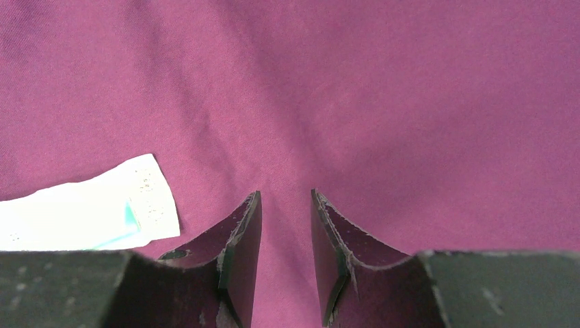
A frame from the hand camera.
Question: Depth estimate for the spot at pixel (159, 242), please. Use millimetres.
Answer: 206

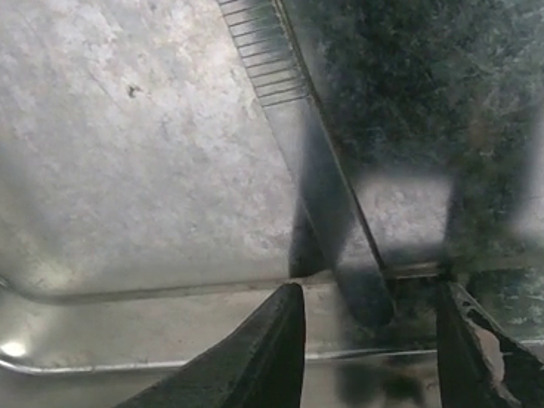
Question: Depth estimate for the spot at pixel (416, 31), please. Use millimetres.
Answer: 116

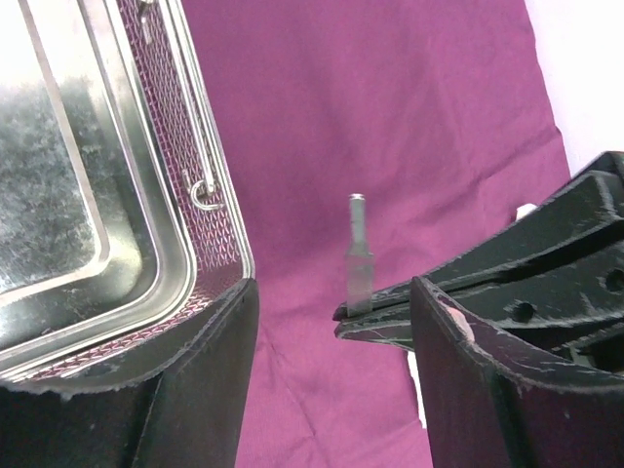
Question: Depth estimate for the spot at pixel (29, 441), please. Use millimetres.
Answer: 45

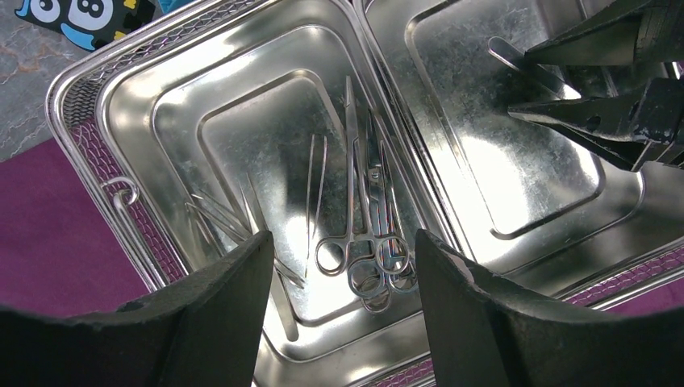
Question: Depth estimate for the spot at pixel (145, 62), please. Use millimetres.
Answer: 189

